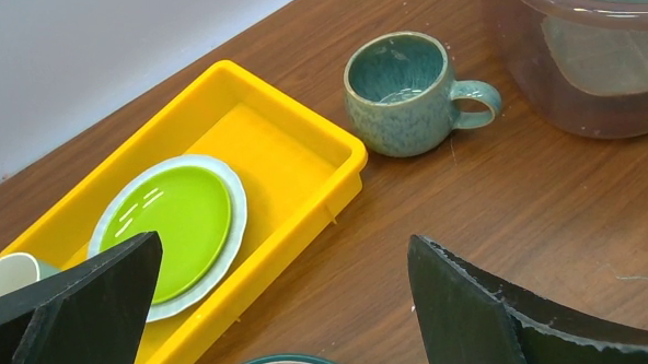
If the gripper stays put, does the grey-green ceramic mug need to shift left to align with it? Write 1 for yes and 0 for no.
1

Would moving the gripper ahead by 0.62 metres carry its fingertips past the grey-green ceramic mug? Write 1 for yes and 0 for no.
1

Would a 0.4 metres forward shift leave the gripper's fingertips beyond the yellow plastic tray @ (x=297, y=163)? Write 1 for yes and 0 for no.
1

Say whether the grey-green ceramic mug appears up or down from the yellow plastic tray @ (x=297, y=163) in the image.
up

